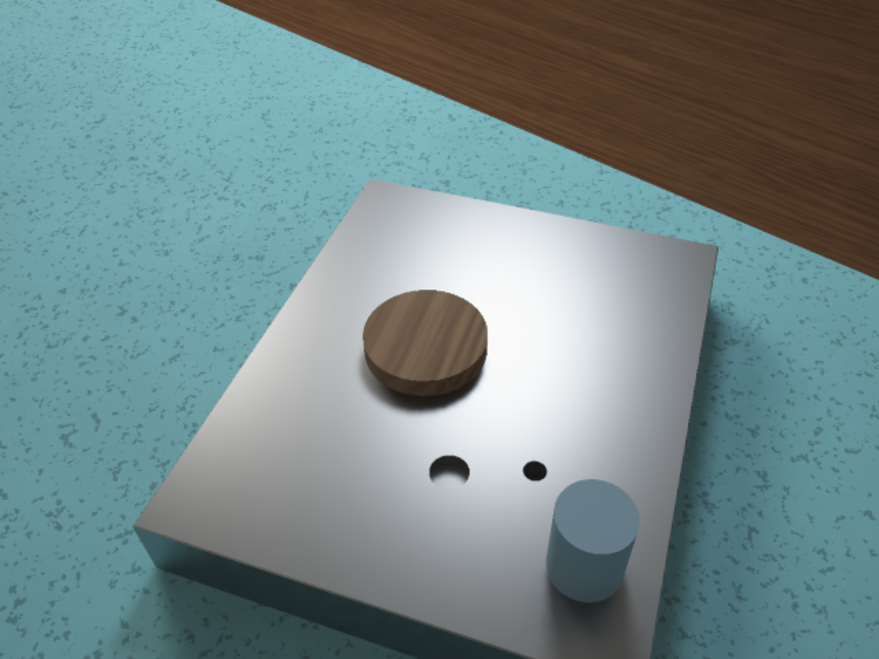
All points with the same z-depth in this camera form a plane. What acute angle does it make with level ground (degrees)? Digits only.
44
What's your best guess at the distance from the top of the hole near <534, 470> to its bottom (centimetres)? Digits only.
0.8
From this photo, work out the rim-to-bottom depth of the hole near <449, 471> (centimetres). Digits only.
0.5
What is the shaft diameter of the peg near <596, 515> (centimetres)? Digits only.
2.5
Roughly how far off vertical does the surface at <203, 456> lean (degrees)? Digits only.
90
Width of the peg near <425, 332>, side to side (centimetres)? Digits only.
4.9
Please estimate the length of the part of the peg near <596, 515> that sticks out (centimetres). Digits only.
3.0
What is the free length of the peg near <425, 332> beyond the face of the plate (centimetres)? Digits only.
0.9
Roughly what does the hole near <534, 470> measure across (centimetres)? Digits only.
0.9
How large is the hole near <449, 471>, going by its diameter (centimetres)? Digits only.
1.4
